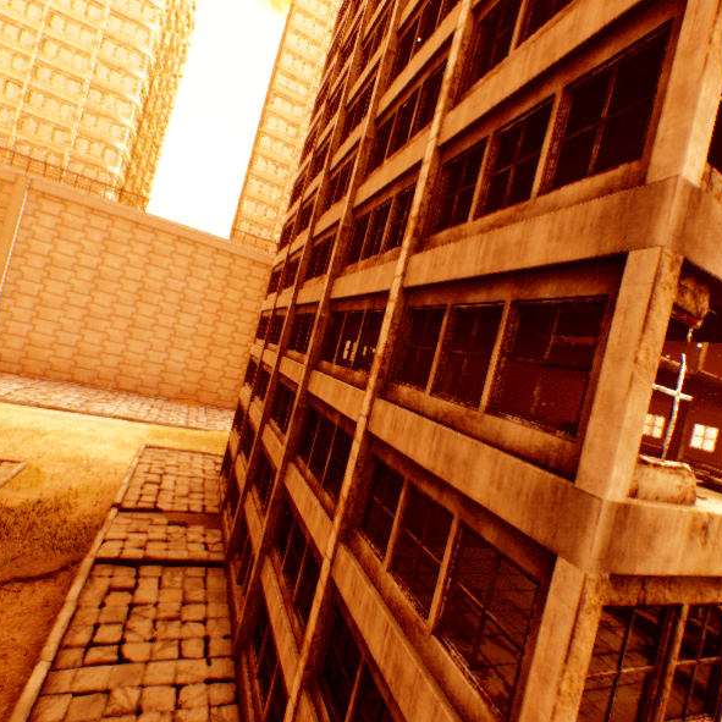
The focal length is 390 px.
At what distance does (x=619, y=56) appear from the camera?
4557 mm

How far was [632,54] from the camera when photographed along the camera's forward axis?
442 cm

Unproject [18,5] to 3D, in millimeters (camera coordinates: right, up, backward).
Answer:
(-37416, 38956, -42057)

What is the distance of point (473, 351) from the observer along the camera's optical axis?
2082cm

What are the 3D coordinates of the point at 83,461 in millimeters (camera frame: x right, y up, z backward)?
(-17227, -6168, -24579)

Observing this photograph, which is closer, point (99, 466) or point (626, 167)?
point (626, 167)

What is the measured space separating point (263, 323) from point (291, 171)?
3700 centimetres

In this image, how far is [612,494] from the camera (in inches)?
139

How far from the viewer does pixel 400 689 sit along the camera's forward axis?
17.6 feet

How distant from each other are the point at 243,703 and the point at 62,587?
815 cm

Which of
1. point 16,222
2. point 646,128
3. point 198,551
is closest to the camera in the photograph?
point 646,128

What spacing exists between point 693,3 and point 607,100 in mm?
1021

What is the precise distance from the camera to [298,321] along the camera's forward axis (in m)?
17.2

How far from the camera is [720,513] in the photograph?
14.0 ft

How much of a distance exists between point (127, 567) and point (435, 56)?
65.9ft

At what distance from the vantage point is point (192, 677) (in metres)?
11.6

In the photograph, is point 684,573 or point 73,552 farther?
point 73,552

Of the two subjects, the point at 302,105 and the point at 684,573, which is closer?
the point at 684,573

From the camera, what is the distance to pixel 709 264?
12.3ft

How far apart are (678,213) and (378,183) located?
8.53 m

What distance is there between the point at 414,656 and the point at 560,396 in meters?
21.9

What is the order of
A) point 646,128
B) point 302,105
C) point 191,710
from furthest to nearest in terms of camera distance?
point 302,105 → point 191,710 → point 646,128

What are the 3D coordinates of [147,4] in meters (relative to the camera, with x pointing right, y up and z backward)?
(-25.80, 43.12, -46.27)
